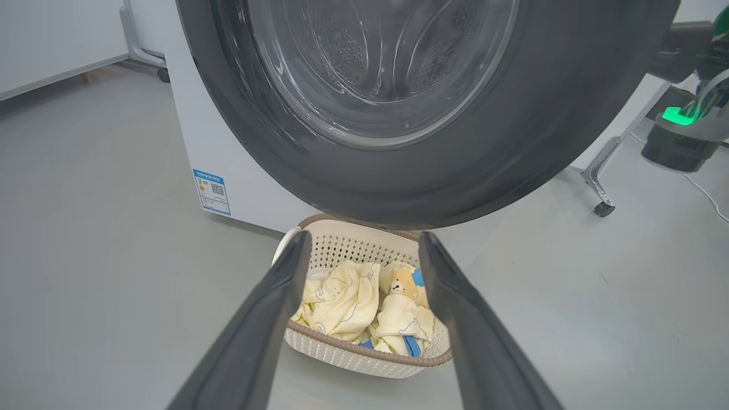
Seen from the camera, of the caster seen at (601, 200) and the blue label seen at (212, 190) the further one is the caster.
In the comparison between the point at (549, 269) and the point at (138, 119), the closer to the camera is the point at (549, 269).
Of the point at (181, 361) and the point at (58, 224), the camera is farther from the point at (58, 224).
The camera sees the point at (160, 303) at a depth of 0.478 metres.
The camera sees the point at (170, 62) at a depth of 0.406 metres.
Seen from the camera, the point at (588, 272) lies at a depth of 0.765 metres.
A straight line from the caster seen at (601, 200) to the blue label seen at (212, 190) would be 1.255 metres long.
